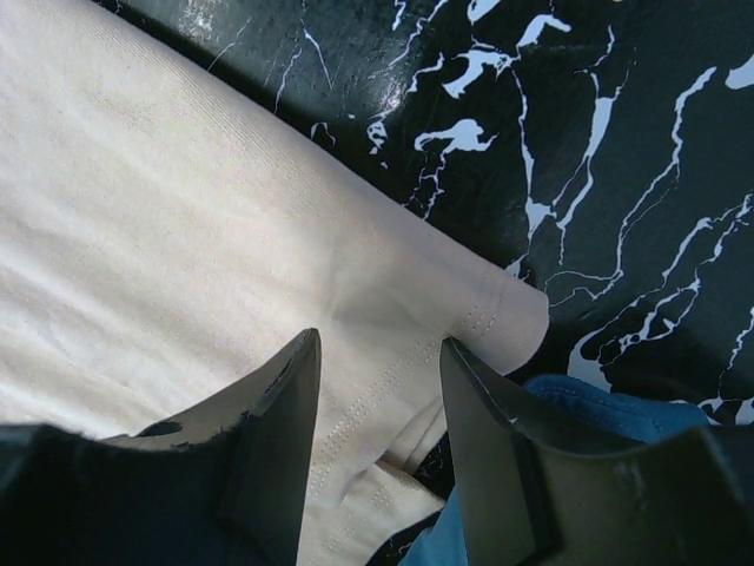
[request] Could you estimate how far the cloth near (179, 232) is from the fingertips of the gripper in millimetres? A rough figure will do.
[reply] The gap is 78 mm.
